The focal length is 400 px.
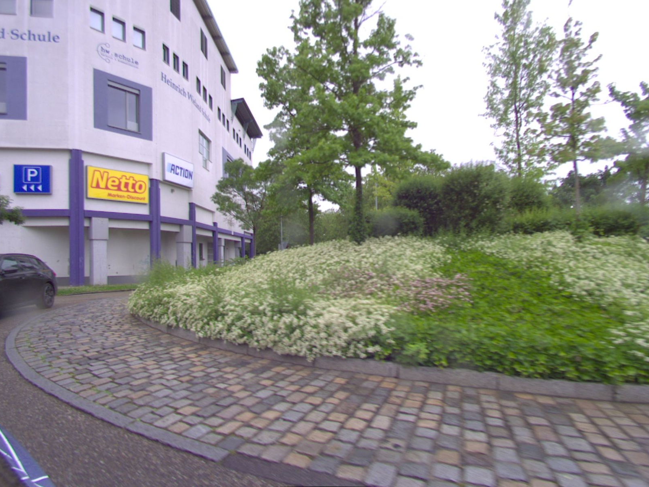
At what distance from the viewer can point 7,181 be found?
23178 millimetres

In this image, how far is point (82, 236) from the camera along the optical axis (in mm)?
23867

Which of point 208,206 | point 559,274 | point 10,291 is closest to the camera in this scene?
point 559,274

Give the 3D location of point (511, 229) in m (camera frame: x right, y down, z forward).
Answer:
(4.43, -0.33, 9.54)

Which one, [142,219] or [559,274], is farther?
[142,219]

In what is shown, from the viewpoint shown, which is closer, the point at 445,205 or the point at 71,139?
the point at 445,205

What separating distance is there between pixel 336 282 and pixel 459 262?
231cm

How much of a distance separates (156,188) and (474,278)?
26.1 m

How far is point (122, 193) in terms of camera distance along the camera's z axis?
85.3 feet

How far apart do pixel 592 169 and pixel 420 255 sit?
30.9 metres

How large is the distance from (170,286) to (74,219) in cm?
2052

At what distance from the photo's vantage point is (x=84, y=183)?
945 inches

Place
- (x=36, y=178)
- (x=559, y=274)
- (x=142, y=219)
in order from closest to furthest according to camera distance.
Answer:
(x=559, y=274), (x=36, y=178), (x=142, y=219)

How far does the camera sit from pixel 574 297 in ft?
17.5

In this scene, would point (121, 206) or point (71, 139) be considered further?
point (121, 206)

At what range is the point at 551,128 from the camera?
8.69 m

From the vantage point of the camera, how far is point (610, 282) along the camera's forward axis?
5578 millimetres

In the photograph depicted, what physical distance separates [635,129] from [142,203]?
26.4m

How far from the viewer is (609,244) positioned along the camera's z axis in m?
7.18

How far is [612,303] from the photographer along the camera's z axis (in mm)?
4981

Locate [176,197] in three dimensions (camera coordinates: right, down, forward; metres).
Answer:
(-11.17, -3.42, 30.75)

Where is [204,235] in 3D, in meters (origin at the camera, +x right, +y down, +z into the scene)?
(-12.61, -0.85, 42.79)

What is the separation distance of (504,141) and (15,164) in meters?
26.2
